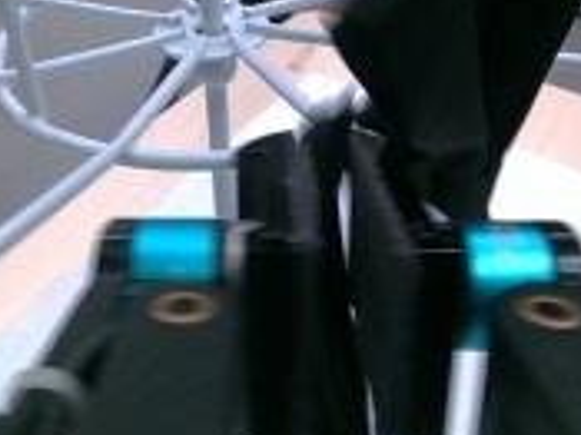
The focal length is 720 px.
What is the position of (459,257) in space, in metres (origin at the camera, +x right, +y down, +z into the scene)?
(0.019, 0.004, 0.082)

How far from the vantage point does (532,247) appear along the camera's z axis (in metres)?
0.083

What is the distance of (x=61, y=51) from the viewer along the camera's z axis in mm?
1695

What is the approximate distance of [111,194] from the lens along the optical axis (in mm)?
448

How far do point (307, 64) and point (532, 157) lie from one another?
17.9 centimetres

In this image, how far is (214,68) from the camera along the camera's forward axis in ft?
0.526

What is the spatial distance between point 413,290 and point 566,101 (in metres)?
0.494

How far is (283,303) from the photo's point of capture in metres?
0.082

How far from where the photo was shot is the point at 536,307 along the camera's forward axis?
0.074 m

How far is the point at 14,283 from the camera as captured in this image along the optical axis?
15.54 inches

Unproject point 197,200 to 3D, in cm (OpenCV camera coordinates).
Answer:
(-5.4, -1.0, 41.6)

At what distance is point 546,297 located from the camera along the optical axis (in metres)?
0.075

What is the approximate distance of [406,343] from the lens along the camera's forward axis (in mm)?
83

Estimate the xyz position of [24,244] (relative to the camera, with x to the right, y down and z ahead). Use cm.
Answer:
(-15.5, 1.5, 41.5)
